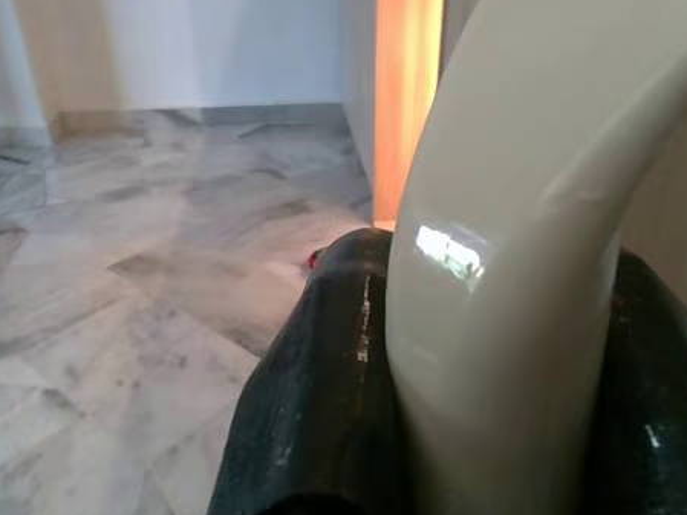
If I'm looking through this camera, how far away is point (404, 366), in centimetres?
6.1 centimetres.
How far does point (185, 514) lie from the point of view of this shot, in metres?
0.958 metres.
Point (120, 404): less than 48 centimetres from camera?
No.
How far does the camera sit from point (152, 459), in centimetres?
105.1 centimetres.
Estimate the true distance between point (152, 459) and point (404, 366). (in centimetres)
108.9 centimetres.
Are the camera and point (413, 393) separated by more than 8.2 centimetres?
No.
